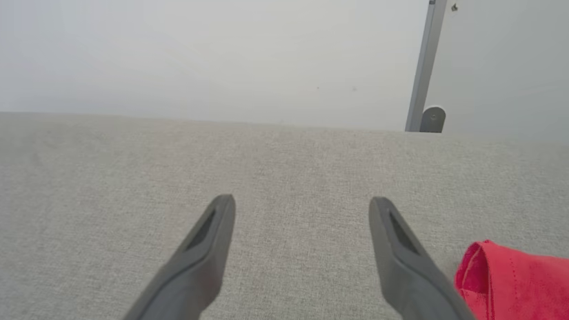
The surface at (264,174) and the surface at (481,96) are 0.514 meters apart.
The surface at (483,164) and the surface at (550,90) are 0.400 meters apart.
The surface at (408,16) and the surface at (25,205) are 0.533 meters apart.
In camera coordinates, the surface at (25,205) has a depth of 0.315 meters.
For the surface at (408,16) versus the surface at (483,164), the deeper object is the surface at (408,16).
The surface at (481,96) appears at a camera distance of 0.634 meters.
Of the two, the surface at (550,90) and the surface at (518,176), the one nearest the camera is the surface at (518,176).
